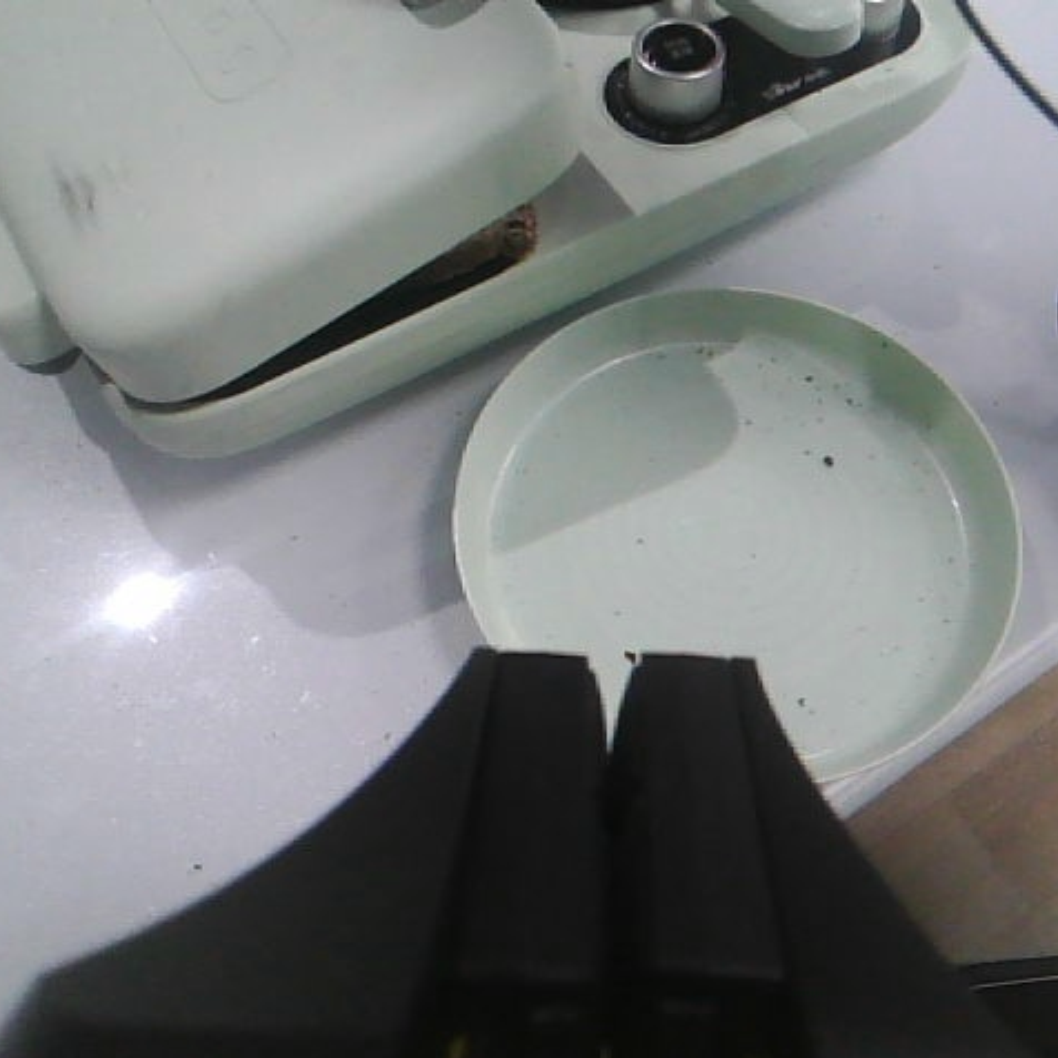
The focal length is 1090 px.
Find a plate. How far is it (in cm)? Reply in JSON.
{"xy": [725, 472], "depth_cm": 38.2}
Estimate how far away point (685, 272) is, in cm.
43.1
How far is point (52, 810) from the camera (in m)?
0.323
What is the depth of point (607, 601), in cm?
35.7
